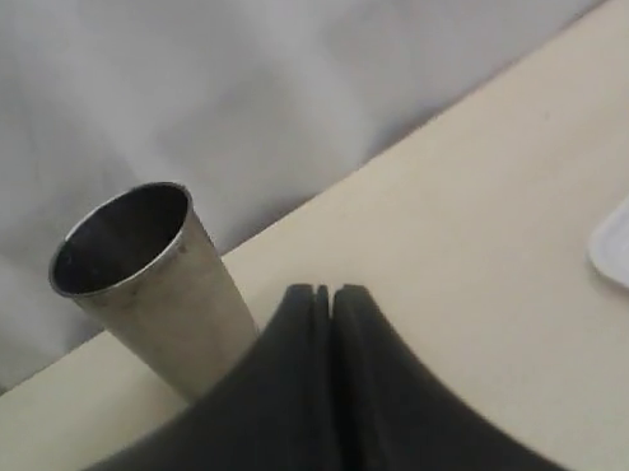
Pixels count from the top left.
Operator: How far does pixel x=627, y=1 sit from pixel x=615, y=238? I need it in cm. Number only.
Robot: 31.4
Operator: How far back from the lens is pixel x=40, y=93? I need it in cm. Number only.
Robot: 42.5
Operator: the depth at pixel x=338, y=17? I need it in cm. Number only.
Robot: 49.2
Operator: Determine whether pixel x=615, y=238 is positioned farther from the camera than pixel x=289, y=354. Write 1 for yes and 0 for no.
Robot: 1
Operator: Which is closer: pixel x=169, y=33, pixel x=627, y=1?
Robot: pixel x=169, y=33
